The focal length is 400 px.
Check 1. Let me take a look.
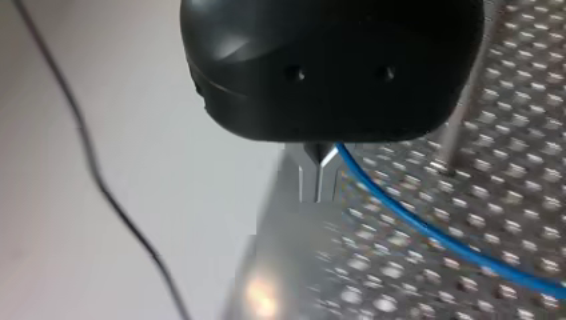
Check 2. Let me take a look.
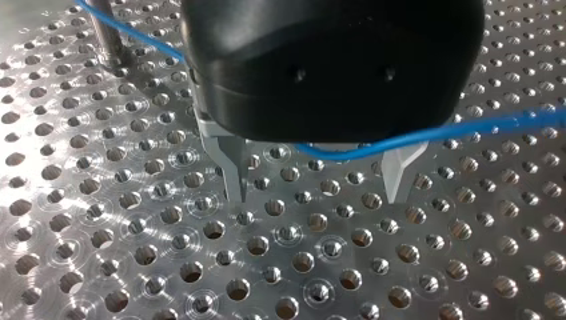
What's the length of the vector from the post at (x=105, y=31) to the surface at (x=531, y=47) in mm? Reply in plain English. Roughly 261 mm.
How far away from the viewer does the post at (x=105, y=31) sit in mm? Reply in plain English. Roughly 216 mm from the viewpoint.
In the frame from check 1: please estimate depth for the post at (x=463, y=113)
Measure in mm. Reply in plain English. The depth is 285 mm.
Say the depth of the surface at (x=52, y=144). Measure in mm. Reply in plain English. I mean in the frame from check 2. That's 195 mm.
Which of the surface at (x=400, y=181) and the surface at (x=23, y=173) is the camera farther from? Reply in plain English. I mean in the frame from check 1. That's the surface at (x=23, y=173).
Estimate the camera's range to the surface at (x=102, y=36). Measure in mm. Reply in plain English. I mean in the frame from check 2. Somewhere near 217 mm.
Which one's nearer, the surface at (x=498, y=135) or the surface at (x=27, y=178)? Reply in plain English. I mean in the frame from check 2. The surface at (x=27, y=178) is the nearer one.
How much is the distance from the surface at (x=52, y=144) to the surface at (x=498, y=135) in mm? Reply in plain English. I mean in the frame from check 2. Roughly 226 mm.
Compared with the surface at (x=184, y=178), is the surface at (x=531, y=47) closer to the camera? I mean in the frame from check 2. No
